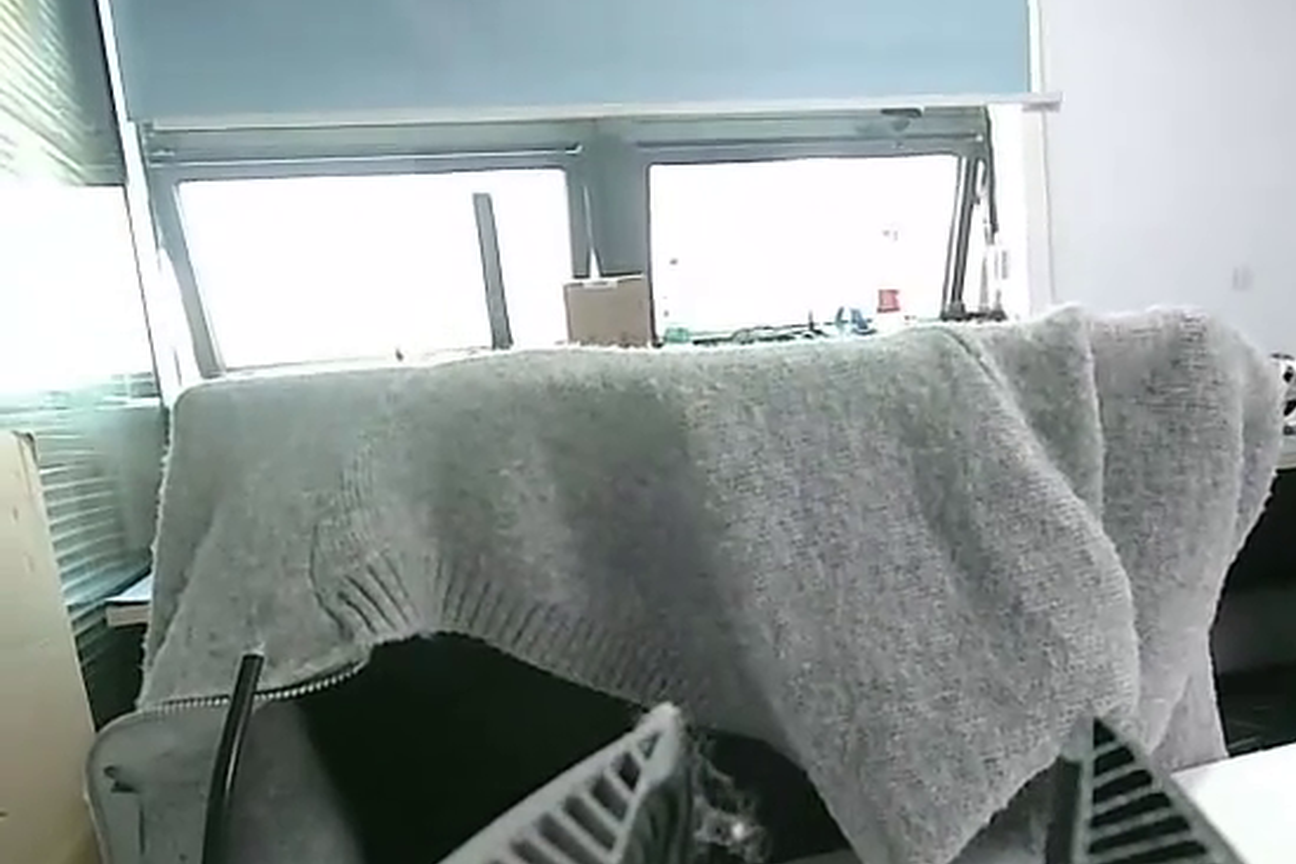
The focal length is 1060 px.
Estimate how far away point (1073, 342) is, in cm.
43.5
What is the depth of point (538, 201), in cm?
236.5
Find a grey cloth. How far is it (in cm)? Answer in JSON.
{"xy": [903, 554], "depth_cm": 40.7}
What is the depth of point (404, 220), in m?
2.294
